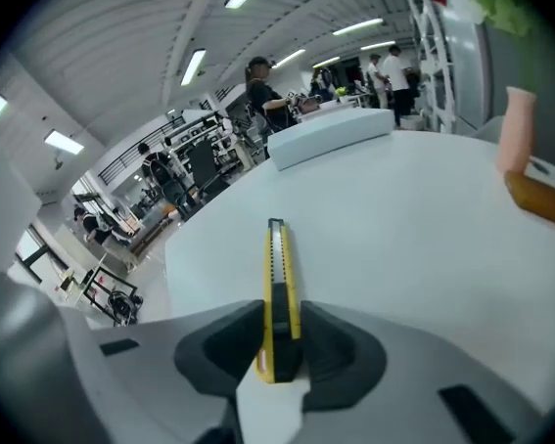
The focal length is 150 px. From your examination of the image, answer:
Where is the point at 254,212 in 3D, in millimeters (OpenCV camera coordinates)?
(-40, -17, 262)

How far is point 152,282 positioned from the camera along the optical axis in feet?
5.752

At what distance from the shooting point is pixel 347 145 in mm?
320

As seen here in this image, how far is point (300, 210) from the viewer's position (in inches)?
8.20

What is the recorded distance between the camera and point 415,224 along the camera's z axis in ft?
0.371

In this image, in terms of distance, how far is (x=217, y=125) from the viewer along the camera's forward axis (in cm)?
381.8

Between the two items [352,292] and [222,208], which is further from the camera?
[222,208]

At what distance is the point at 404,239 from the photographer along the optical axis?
0.359 ft

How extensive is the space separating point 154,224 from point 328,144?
483.2 cm

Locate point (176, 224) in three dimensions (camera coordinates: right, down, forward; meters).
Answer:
(-2.371, 0.040, 3.134)

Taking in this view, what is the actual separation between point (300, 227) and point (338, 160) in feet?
0.631

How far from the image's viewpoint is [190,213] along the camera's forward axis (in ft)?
5.210

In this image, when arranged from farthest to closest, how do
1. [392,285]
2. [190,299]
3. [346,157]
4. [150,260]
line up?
1. [150,260]
2. [346,157]
3. [190,299]
4. [392,285]

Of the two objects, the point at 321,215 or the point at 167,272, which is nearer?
the point at 321,215

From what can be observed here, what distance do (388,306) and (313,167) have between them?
280mm

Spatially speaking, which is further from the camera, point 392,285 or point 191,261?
point 191,261

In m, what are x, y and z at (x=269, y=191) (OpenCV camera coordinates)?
(-0.016, -0.063, 0.302)

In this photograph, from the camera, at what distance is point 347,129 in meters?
0.295

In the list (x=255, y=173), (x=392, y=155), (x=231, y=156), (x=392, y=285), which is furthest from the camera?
(x=231, y=156)

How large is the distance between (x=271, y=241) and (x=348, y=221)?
8.9 centimetres

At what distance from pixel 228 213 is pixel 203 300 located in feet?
0.617

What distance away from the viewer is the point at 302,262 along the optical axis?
143 mm

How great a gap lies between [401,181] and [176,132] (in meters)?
4.792
